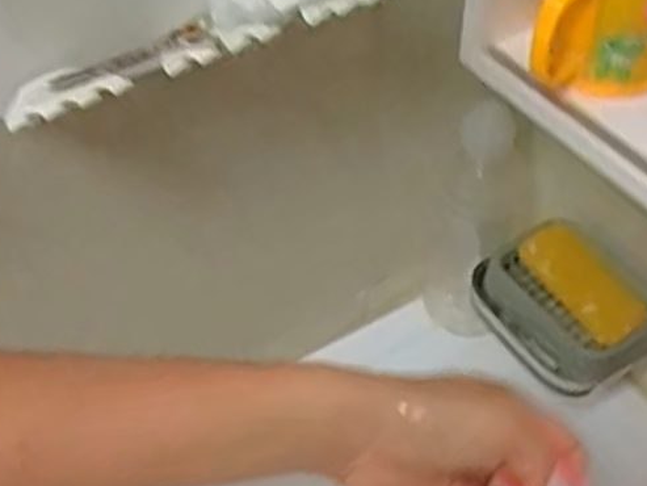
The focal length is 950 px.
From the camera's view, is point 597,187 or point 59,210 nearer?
point 59,210

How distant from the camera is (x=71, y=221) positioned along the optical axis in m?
0.577

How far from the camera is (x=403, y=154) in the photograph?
73.8 centimetres

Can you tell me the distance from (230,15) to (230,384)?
0.613 ft

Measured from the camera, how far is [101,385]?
0.400 meters

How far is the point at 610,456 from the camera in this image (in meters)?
0.801

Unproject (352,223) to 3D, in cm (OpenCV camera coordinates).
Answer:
(2.3, -1.5, 76.2)

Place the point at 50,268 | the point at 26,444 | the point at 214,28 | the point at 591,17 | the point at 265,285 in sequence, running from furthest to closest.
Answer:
the point at 265,285 → the point at 50,268 → the point at 591,17 → the point at 214,28 → the point at 26,444

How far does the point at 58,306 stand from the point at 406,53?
0.293 m

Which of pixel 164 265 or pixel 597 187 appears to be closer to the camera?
pixel 164 265

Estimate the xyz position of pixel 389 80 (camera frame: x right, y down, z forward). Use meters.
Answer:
(0.045, -0.113, 0.662)

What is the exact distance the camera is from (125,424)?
1.321 feet

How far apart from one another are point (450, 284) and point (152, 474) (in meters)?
0.501

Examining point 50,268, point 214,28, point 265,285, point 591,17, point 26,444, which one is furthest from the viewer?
point 265,285

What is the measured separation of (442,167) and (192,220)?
236 mm

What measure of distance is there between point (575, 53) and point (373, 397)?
0.253 meters

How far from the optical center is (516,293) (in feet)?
2.464

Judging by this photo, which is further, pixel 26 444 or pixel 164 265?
pixel 164 265

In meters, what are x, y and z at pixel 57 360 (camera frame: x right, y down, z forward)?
(-0.116, 0.051, 0.408)

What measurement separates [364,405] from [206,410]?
7.1 cm

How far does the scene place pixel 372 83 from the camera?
652mm

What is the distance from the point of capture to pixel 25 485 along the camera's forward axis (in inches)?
15.55

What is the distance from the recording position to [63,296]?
62.6 cm
